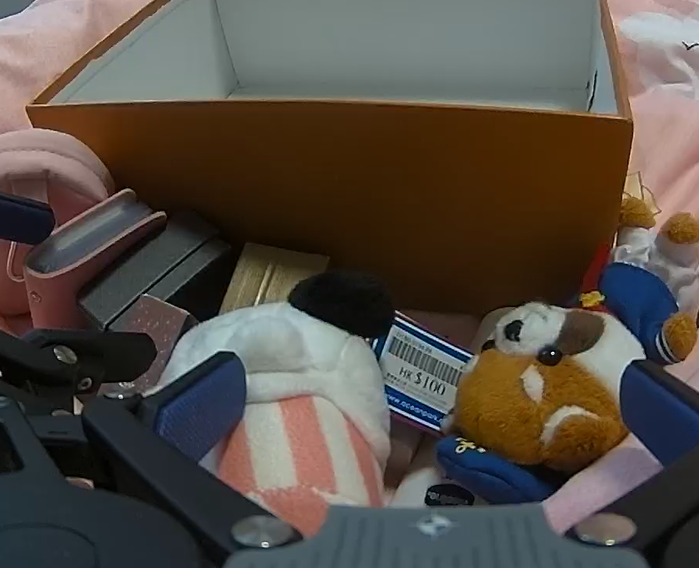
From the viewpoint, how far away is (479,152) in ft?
0.658

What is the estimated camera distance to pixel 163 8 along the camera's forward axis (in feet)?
1.171

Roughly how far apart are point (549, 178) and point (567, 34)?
0.203 meters

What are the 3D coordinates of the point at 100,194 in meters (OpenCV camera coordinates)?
(-0.117, -0.039, 0.253)

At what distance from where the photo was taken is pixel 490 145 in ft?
0.645

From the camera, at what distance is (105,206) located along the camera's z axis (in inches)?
9.81

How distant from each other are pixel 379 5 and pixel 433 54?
2.08 inches

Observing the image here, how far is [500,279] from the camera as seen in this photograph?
247mm

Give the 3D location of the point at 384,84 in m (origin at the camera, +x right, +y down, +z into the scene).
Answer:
(0.025, -0.150, 0.420)

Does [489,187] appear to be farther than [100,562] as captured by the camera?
Yes

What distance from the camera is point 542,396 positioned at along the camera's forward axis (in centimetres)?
17.3

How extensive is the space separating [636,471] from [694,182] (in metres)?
0.231

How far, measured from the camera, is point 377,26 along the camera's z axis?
1.255 feet

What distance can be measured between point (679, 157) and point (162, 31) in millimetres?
351

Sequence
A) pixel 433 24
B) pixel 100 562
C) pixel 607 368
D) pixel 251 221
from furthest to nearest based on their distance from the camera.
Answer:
pixel 433 24 > pixel 251 221 > pixel 607 368 > pixel 100 562

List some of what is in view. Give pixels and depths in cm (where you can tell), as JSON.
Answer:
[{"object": "white plush", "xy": [306, 401]}, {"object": "bear plush", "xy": [547, 394], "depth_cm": 17.3}, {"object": "pink pouch", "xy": [26, 176], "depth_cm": 22.9}, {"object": "price tag", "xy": [426, 374], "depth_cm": 22.4}]

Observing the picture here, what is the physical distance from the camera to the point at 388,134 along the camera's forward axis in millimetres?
207

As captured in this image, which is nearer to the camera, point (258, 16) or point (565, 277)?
point (565, 277)
